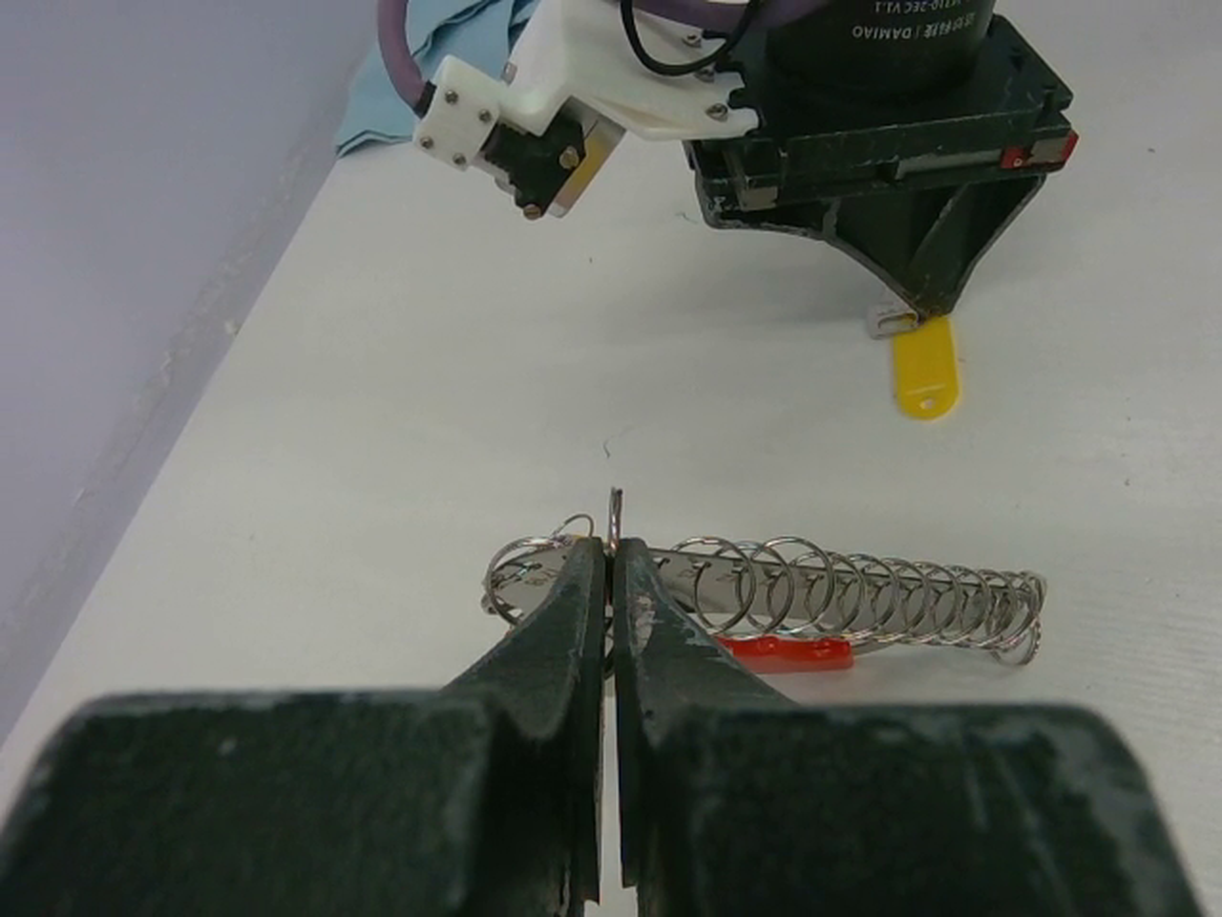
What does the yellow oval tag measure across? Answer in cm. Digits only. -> 2.3
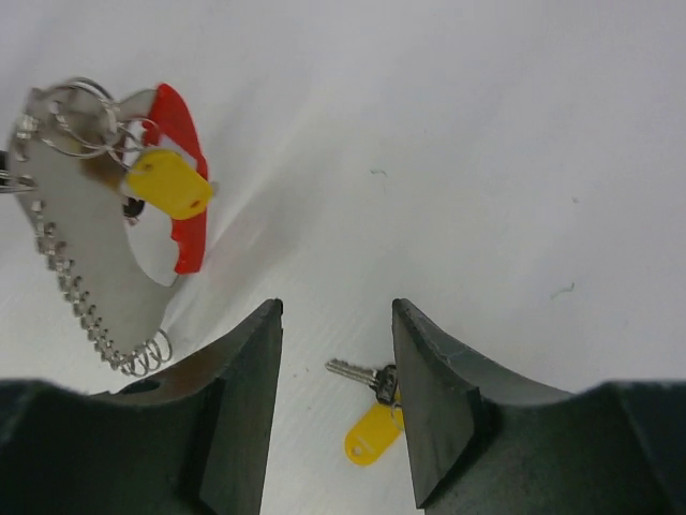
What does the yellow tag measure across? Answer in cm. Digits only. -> 2.4
